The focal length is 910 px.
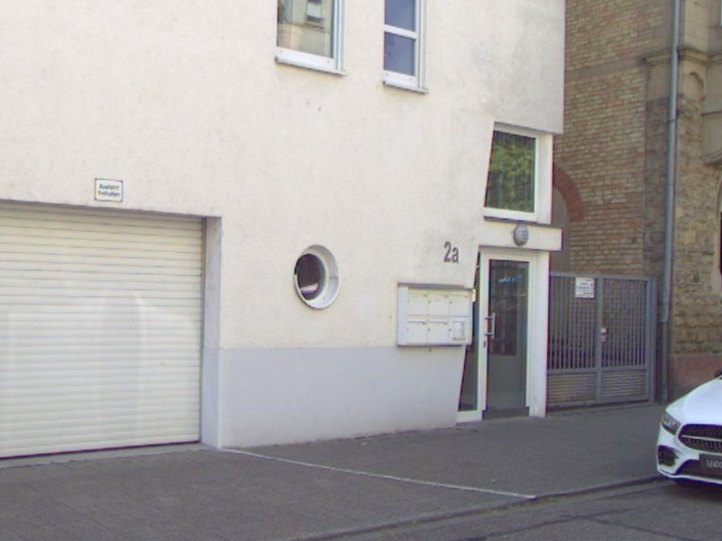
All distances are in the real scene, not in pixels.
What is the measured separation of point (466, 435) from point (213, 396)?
301 centimetres

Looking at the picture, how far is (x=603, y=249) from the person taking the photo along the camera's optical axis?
16.4 m

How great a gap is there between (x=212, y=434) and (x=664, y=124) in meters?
9.60

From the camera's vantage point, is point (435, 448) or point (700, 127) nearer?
point (435, 448)

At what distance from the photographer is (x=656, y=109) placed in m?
15.8

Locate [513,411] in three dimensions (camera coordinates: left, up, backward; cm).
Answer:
(-196, -181, -1276)

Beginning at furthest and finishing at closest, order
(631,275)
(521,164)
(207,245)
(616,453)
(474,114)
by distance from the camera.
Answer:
(631,275), (521,164), (474,114), (616,453), (207,245)

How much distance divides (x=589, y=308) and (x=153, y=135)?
8103 millimetres

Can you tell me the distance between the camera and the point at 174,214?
9301mm

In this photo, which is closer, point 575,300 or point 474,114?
point 474,114

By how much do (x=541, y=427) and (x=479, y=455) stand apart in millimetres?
2222

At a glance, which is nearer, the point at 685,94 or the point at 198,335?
the point at 198,335

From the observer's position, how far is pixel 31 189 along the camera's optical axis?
7.79 m

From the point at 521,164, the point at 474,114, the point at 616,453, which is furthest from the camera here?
the point at 521,164

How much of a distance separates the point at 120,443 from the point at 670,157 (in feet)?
34.3

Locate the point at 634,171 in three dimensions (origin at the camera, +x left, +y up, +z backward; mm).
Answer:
(-4279, 1513, -16049)

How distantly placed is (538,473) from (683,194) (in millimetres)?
8404

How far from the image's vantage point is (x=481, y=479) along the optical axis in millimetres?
8380

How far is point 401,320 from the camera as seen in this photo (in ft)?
36.1

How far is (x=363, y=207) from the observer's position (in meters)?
10.8

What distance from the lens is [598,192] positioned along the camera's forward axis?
16.5m

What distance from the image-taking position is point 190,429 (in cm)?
937

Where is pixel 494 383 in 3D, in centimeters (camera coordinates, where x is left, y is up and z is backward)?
(-181, -155, -1352)
